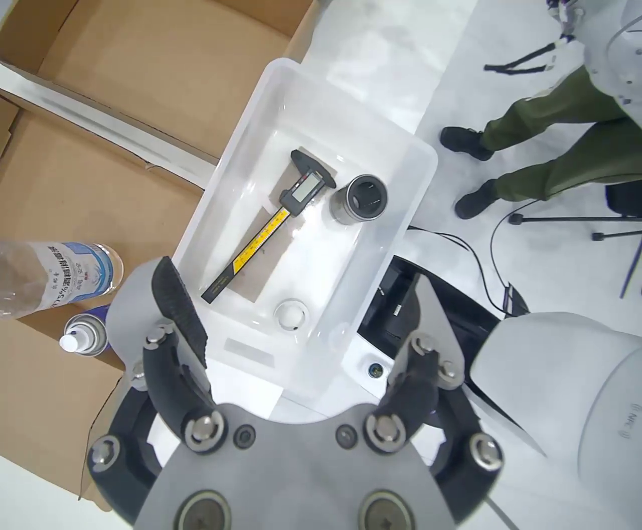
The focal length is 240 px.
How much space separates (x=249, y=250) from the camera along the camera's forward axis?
31.5cm

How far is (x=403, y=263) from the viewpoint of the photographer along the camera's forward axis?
2.637 ft

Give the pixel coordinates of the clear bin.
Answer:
(311, 115)

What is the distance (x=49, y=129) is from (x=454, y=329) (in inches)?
40.76

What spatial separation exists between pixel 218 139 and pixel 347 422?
0.346 m

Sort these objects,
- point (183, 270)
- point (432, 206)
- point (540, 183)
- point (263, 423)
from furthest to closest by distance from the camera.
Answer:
point (432, 206), point (540, 183), point (183, 270), point (263, 423)

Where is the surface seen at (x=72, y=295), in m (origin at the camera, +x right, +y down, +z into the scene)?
(-0.232, 0.028, 0.227)

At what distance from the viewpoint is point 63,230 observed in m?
0.291

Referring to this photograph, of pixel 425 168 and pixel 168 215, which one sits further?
pixel 168 215

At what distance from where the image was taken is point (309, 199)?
312mm

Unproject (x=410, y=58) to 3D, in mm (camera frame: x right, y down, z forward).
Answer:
(158, -309, 335)

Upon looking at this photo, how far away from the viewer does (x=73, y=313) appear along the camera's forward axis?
0.934 feet

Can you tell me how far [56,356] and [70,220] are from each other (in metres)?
0.167

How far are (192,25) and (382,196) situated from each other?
33.7 cm

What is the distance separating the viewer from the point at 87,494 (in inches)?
12.21

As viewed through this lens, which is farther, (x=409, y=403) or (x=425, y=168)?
(x=425, y=168)

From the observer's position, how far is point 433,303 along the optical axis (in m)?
0.105

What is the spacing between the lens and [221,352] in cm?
25.2
